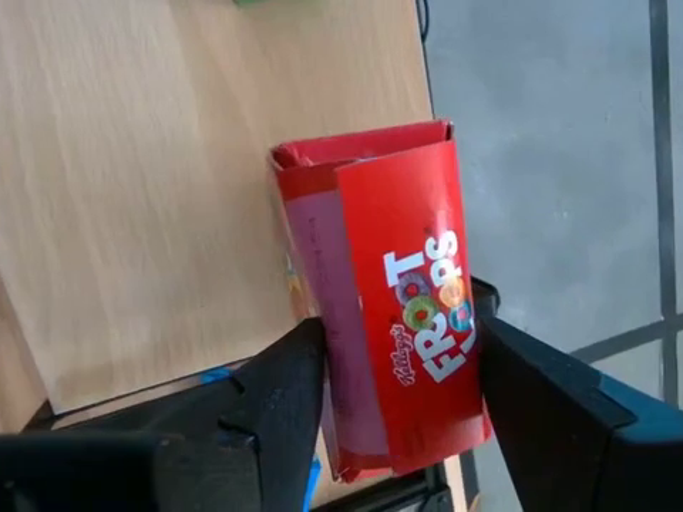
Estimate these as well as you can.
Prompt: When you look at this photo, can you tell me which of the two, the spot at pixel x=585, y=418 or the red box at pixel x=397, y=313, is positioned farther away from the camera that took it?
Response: the red box at pixel x=397, y=313

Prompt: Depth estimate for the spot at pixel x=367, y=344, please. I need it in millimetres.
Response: about 91 millimetres

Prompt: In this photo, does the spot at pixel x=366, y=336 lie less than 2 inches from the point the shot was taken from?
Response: no

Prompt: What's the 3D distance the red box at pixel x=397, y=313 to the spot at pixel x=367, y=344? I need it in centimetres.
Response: about 0.9 centimetres

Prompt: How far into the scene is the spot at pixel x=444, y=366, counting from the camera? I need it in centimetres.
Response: about 9.4 centimetres

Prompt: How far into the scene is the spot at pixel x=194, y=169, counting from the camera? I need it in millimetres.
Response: about 199 millimetres

